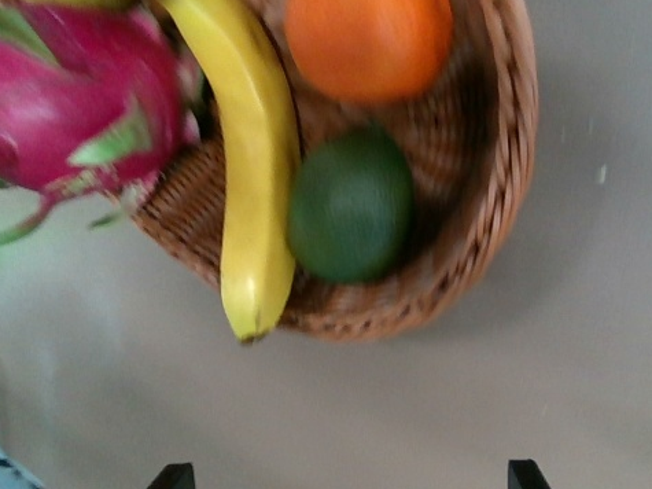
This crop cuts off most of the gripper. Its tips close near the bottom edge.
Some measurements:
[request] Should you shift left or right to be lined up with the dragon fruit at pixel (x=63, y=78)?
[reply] Left, that's it.
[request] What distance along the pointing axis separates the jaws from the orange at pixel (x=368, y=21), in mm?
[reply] 63 millimeters.
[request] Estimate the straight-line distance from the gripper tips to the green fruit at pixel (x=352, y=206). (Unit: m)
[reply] 0.131 meters, roughly.
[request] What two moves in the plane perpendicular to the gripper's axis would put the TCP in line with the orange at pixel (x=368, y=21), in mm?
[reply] Shift 4 millimeters right and 155 millimeters up.
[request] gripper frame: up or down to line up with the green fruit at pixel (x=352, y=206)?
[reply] It's up.
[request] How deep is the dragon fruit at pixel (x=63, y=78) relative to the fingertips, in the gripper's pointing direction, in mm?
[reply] 99 millimeters along the approach axis.
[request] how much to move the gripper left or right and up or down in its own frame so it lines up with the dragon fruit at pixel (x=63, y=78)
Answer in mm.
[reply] Go 138 millimeters left and 142 millimeters up.
